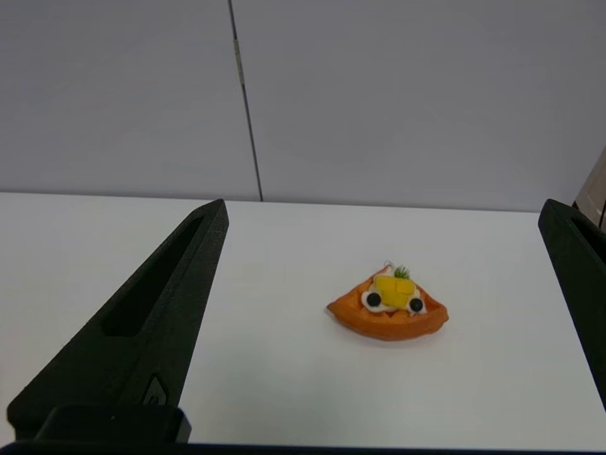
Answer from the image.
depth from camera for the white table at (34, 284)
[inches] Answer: 18.3
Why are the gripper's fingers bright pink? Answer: They aren't pink; the gripper's fingers are black.
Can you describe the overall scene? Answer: A dark gripper reaches over a plain white table with a pale grey panel behind it. On the table sits a single wedge-shaped, orange-brown item that looks like a toy waffle, with cartoon eyes, yellow pieces and a bit of green on top.
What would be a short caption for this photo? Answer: Toy waffle wedge between gripper fingers
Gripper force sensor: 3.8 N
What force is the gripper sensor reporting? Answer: The gripper force sensor is reporting 3.8 N.
